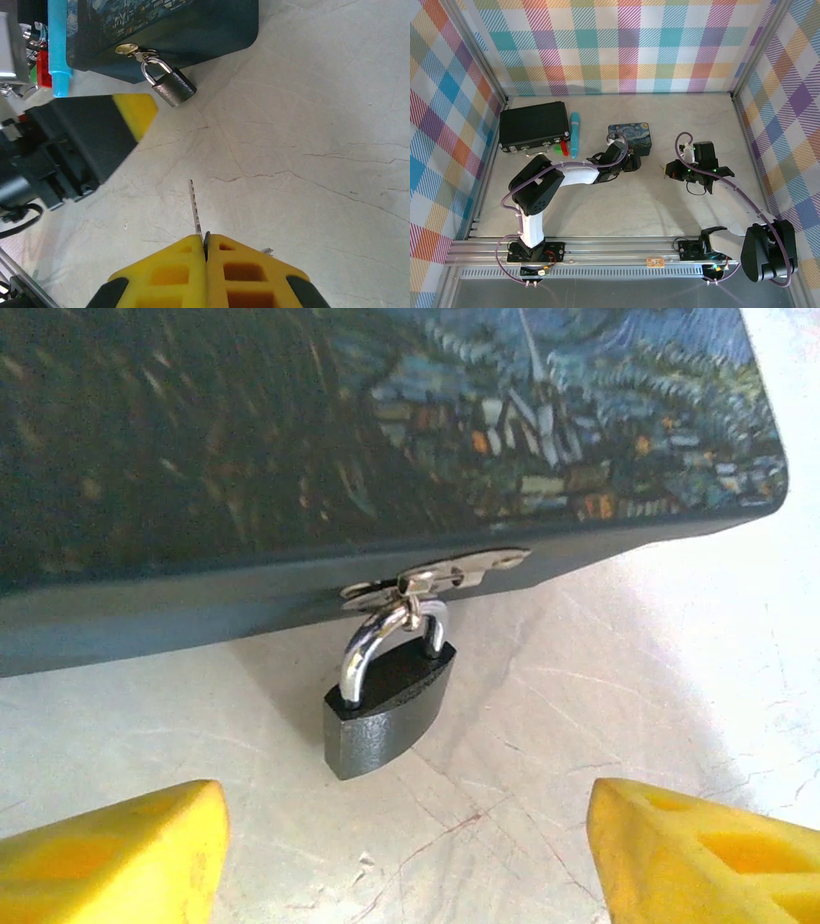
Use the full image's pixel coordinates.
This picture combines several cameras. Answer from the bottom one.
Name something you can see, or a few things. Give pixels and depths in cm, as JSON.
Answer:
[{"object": "painted box", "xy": [386, 424], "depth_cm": 5.9}, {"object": "small dark padlock", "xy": [386, 709], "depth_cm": 10.2}]

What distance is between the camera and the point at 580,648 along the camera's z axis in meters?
0.173

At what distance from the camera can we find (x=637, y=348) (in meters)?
0.089

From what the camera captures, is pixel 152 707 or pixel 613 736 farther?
pixel 613 736

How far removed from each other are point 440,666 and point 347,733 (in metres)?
0.025

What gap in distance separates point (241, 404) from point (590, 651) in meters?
0.152

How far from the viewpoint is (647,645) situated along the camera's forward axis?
0.191 metres

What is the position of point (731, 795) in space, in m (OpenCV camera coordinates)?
(0.131, 0.070, 0.198)

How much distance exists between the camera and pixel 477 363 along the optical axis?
6.8 cm

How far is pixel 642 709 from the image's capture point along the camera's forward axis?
0.182 meters

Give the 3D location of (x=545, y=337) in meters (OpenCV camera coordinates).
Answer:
(0.022, -0.043, 0.077)

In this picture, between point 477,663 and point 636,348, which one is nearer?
point 636,348

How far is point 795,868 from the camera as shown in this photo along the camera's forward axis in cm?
6.4

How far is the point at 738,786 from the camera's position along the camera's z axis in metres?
0.201

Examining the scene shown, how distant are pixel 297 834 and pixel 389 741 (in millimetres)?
33

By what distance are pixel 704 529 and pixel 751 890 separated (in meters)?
0.065

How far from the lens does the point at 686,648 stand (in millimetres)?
202

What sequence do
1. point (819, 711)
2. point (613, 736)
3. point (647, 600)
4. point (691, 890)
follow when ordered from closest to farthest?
point (691, 890), point (613, 736), point (647, 600), point (819, 711)
